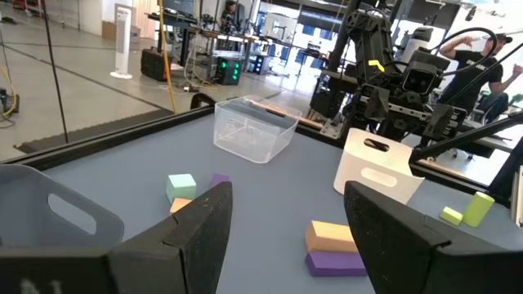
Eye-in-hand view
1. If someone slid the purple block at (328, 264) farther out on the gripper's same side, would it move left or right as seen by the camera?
right
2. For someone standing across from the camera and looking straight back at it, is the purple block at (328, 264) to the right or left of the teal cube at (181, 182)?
left
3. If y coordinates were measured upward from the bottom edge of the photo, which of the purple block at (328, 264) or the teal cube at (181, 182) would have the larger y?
the teal cube
